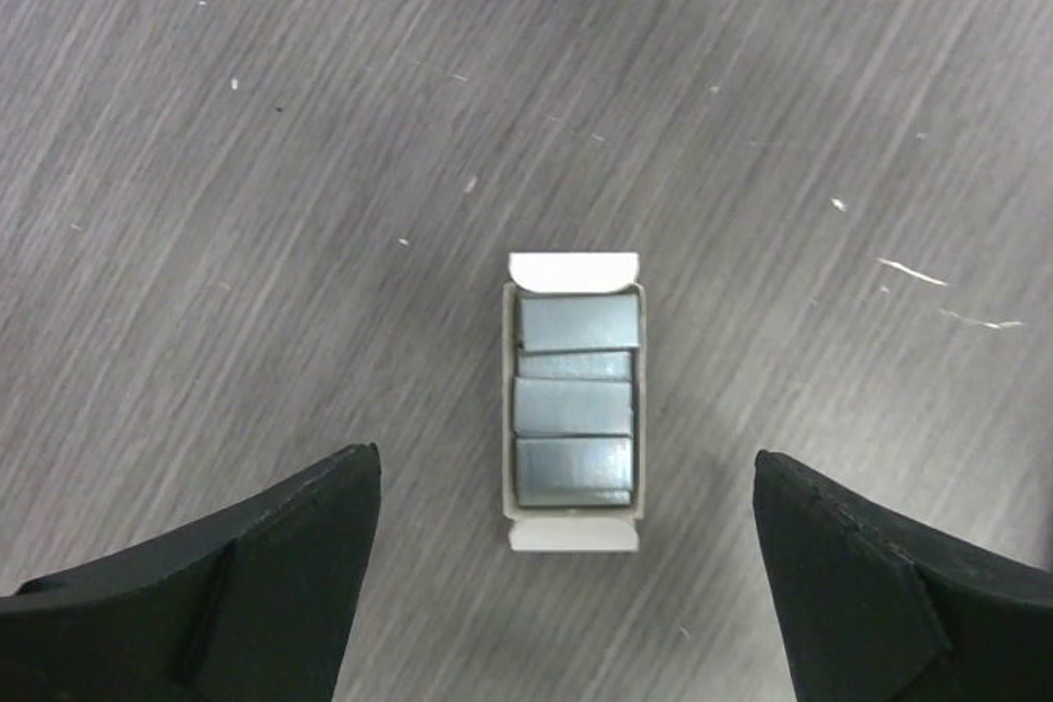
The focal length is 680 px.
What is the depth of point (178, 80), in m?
0.163
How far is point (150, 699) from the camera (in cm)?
6.8
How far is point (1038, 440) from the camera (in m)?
0.163
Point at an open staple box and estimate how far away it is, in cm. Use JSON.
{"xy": [577, 404], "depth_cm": 15.1}
